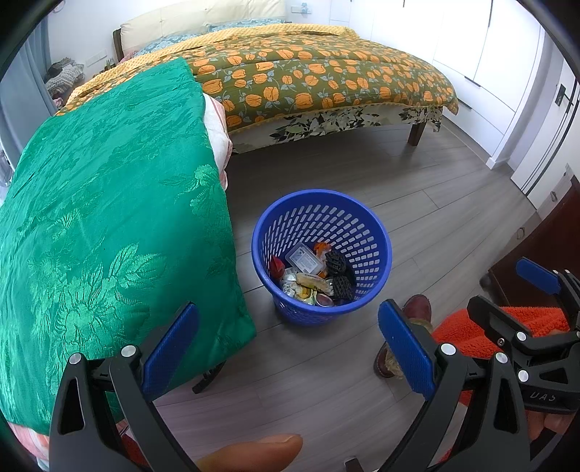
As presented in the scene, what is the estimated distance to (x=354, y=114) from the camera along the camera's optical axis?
0.697 meters

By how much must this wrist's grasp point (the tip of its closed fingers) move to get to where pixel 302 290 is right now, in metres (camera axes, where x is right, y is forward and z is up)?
(0.029, 0.382, -0.075)

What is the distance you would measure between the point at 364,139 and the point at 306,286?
87.2 cm

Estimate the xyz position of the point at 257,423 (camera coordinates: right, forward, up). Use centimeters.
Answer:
(-8.2, 42.8, -46.1)

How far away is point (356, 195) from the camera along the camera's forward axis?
802 mm

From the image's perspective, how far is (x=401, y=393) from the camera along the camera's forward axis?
459 mm

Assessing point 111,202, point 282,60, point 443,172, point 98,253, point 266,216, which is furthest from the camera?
point 443,172

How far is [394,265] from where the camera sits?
2.151 feet

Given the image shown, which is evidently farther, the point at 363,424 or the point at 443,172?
the point at 443,172

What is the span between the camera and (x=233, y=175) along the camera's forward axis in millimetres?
843

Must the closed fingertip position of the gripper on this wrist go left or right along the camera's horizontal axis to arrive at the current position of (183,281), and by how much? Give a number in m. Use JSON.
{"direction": "left", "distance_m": 0.069}

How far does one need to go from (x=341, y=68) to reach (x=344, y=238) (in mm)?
516

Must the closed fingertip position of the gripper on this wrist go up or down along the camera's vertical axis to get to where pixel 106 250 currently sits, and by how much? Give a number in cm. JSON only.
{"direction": "up", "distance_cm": 3.0}

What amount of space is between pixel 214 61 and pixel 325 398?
3.063 ft

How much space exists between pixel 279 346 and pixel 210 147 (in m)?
0.507

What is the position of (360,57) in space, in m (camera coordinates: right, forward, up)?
(0.243, 0.538, 0.637)

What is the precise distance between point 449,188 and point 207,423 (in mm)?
1338

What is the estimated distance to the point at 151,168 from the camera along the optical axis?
162mm

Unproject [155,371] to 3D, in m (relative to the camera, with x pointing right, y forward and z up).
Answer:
(-0.050, 0.062, -0.048)

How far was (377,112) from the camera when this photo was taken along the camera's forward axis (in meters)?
0.718

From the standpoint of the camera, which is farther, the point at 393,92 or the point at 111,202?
the point at 393,92

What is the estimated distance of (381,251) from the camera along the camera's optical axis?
405 millimetres

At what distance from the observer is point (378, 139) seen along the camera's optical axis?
40.46 inches

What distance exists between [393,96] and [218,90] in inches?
21.86

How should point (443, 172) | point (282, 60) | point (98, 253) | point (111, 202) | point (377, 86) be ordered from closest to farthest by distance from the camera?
1. point (98, 253)
2. point (111, 202)
3. point (282, 60)
4. point (377, 86)
5. point (443, 172)

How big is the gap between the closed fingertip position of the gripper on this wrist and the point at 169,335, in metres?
0.073

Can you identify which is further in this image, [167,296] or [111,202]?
[111,202]
